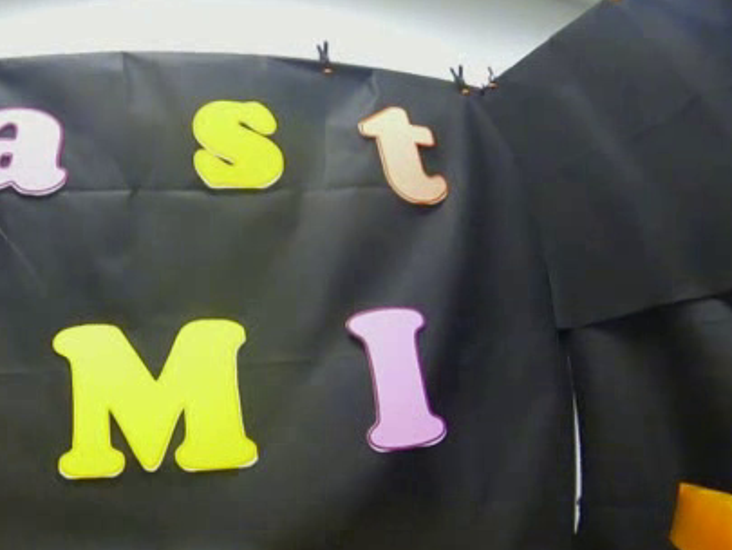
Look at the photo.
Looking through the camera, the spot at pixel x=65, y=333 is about 90.2 centimeters away.
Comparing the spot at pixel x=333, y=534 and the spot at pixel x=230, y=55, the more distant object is the spot at pixel x=230, y=55.
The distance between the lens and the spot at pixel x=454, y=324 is 122.9 centimeters.
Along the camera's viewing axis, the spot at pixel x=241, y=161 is 120.5 centimeters out.
